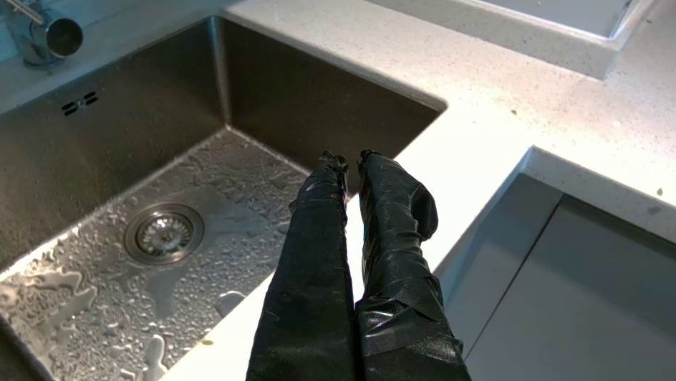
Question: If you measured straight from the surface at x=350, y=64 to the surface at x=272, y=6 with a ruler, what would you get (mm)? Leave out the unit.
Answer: 184

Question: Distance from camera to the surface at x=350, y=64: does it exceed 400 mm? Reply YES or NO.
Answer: YES

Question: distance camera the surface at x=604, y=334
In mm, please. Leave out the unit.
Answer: 607

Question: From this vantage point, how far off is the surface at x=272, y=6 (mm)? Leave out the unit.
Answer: 703

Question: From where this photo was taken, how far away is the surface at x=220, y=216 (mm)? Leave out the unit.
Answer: 678

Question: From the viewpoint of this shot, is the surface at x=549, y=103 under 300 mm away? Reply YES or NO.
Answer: NO

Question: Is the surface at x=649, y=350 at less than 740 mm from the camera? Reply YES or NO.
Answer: YES

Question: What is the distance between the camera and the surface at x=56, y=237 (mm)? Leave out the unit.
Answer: 619

